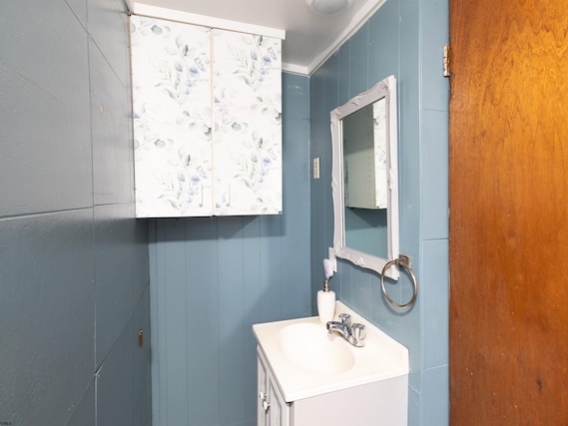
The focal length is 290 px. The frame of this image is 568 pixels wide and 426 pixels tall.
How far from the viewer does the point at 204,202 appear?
1.25 metres

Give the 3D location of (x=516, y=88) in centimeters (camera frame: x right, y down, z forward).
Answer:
(60, -32, 73)

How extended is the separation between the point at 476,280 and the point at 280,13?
1.28 metres

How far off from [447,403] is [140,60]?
1715 millimetres

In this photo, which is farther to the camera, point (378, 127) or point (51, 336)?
point (378, 127)

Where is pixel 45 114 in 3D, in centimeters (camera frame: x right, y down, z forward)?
(-42, -18, 51)

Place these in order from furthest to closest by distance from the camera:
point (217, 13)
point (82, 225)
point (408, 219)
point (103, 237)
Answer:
point (217, 13), point (408, 219), point (103, 237), point (82, 225)

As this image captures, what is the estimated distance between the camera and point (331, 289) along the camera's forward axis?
5.01 feet

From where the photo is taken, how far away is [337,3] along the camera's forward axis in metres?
1.14

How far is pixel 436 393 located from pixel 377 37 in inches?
51.5

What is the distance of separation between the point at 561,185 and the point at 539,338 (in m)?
0.37

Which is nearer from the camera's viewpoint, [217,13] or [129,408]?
[129,408]

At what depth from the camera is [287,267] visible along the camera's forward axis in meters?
1.79

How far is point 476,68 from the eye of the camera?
843 millimetres

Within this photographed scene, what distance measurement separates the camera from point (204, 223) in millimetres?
1637

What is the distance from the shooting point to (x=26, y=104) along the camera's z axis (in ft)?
1.52

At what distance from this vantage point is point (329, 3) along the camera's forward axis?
44.8 inches

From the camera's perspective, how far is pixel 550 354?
26.0 inches

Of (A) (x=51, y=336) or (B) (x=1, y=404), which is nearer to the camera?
(B) (x=1, y=404)

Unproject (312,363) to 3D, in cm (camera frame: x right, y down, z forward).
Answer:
(13, 67, 127)

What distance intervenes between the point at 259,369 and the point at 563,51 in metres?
1.43

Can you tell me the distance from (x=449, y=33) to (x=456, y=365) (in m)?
1.10

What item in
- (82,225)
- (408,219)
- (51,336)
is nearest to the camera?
(51,336)
